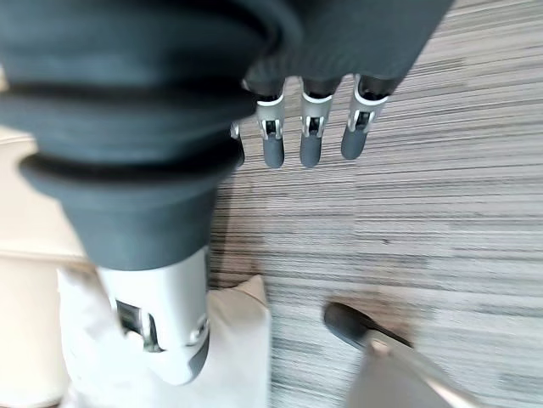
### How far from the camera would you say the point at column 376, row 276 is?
About 580 millimetres.

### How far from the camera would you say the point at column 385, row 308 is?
About 560 millimetres.

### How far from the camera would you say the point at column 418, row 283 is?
About 547 millimetres.

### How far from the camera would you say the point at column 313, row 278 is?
About 630 millimetres.

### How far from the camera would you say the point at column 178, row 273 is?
About 68 millimetres.

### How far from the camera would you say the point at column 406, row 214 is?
About 585 millimetres.

